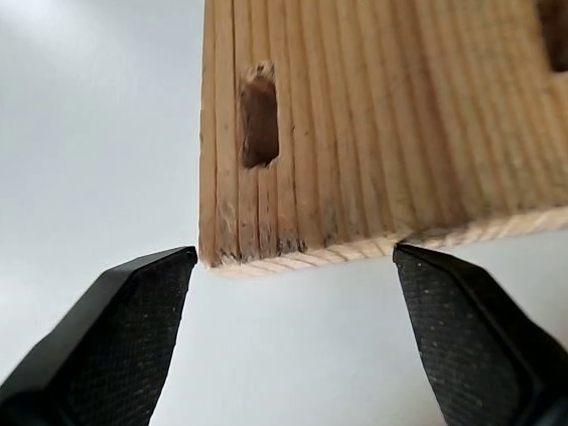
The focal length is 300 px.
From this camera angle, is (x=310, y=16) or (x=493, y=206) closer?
(x=493, y=206)

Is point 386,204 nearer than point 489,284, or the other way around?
point 489,284

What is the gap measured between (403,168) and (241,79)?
7.6cm

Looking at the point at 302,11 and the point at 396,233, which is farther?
the point at 302,11

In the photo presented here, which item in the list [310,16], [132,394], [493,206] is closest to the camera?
[132,394]

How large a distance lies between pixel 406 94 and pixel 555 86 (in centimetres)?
4.1

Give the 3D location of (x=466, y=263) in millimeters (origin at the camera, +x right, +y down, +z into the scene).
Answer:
(43, 12, 72)

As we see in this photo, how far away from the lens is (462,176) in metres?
0.09

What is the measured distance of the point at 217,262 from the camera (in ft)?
0.35

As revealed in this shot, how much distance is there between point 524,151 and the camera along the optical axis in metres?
0.09

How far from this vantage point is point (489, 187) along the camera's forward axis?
0.09 m

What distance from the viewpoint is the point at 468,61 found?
10.0cm

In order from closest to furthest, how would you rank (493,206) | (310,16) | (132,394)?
1. (132,394)
2. (493,206)
3. (310,16)

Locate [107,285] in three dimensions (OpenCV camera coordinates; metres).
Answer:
(-0.037, 0.015, 0.064)

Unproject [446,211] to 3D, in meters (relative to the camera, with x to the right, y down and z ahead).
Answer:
(0.048, 0.000, 0.090)

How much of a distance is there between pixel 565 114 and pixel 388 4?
6.9 cm

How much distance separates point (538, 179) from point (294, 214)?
6.9 centimetres

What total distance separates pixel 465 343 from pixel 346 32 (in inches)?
4.38

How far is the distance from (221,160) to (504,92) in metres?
0.10

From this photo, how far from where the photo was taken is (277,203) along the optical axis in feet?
0.35

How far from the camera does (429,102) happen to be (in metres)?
0.10

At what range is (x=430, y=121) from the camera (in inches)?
3.88

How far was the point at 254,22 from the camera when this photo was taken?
137 mm
